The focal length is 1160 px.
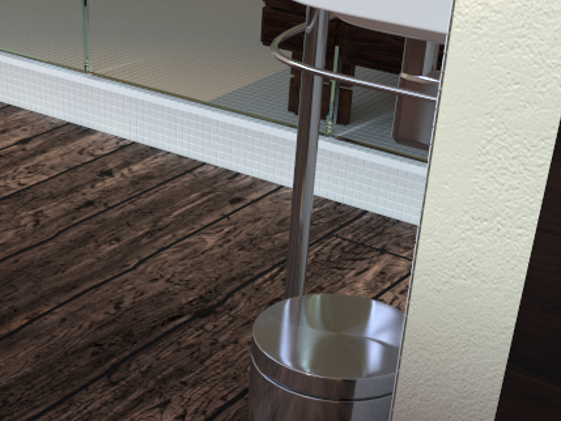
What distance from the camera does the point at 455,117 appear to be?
111 centimetres

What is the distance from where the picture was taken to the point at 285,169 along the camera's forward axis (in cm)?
257

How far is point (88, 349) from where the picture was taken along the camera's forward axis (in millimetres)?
1923

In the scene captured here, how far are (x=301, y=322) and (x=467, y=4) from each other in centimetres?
54

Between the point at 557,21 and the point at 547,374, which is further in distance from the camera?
the point at 557,21

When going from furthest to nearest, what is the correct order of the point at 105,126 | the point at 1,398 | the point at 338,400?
the point at 105,126 → the point at 1,398 → the point at 338,400

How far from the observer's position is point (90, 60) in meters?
2.81

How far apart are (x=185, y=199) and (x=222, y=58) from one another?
0.33 m

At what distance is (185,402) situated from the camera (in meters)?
1.80

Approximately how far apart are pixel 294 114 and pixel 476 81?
146 centimetres

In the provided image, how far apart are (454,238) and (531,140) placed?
0.13m

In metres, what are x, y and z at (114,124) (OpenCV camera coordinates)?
(-0.40, -0.21, 2.81)

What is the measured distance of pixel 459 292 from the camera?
1184 mm

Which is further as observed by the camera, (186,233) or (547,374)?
(186,233)

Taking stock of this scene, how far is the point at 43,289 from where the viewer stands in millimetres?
2103

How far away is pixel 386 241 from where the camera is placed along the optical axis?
7.74 feet

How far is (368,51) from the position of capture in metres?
2.38

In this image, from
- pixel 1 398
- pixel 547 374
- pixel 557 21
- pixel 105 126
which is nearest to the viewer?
pixel 547 374

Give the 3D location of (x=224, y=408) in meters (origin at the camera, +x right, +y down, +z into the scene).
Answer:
(-0.09, 0.31, 1.79)

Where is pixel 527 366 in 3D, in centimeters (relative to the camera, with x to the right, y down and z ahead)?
(15, 9, 71)

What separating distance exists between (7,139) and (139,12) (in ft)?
1.47

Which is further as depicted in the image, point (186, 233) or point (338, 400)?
point (186, 233)

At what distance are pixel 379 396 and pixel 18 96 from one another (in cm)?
183
